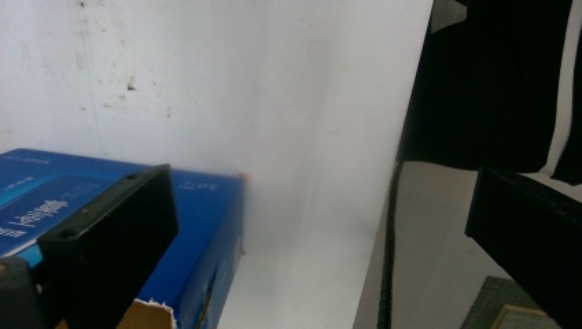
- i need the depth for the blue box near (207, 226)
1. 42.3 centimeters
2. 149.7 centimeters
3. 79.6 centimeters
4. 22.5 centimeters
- 4.
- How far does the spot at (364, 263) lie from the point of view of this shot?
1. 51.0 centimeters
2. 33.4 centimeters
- 2.
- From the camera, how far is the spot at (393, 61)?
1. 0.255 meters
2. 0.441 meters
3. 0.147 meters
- 1.
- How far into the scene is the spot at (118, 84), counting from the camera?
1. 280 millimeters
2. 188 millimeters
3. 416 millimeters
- 1.
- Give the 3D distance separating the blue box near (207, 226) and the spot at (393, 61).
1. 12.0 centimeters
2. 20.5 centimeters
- 2.
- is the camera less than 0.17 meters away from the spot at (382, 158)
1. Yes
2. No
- 2.
